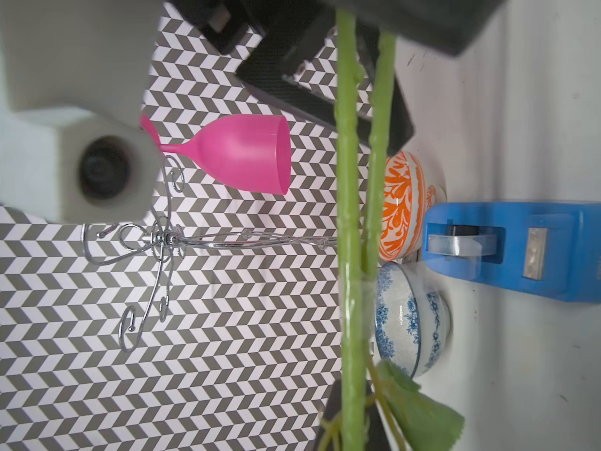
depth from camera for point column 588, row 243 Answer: About 0.10 metres.
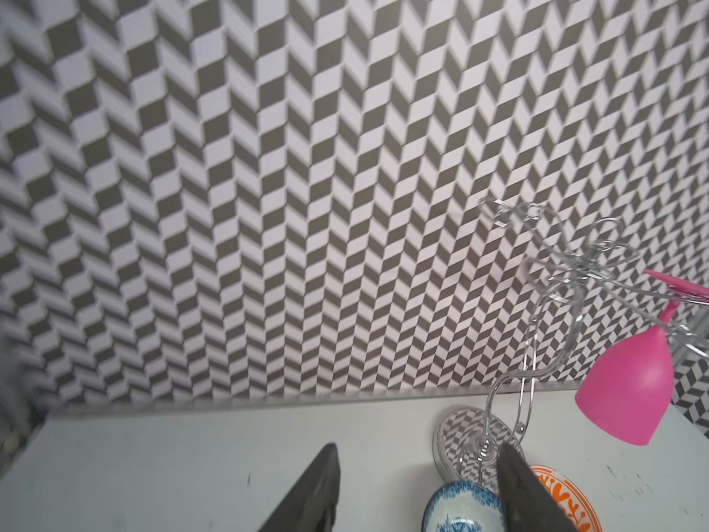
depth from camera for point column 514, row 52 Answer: About 0.31 metres.
